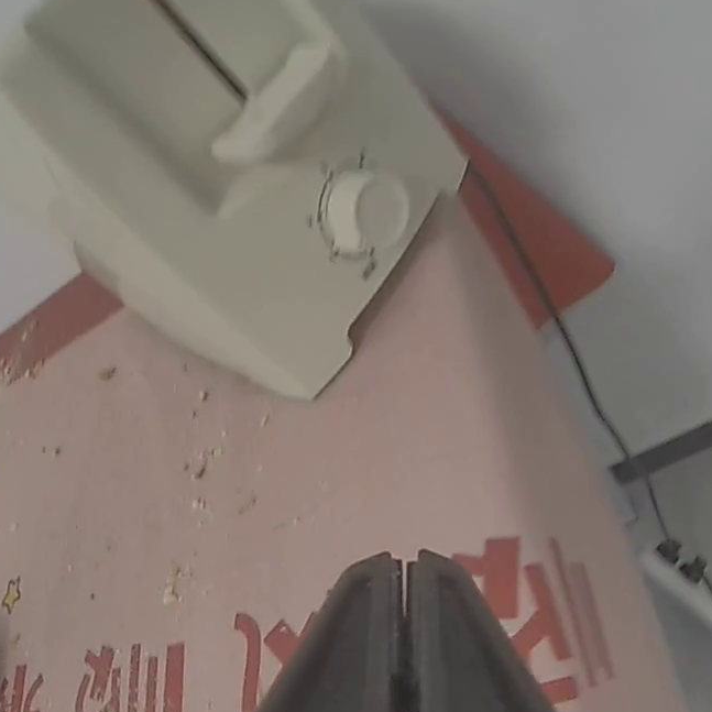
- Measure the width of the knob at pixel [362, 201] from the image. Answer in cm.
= 3.1
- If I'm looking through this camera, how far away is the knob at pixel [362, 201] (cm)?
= 18.7
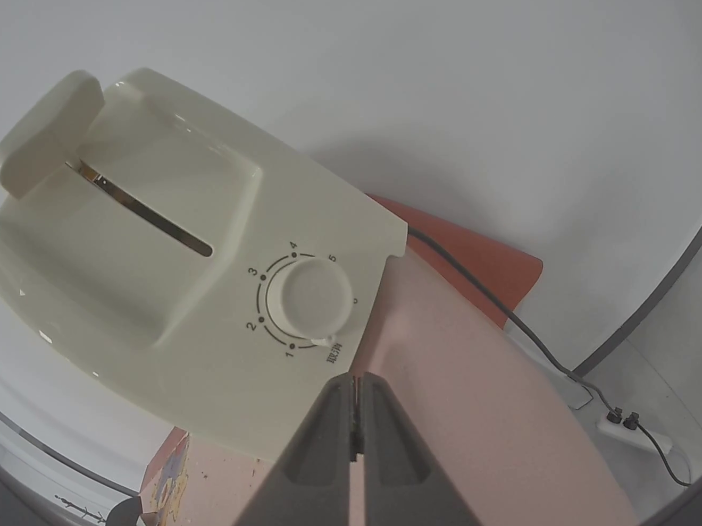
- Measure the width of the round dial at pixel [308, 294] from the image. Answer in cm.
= 2.9
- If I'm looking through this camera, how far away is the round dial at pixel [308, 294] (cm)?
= 8.8
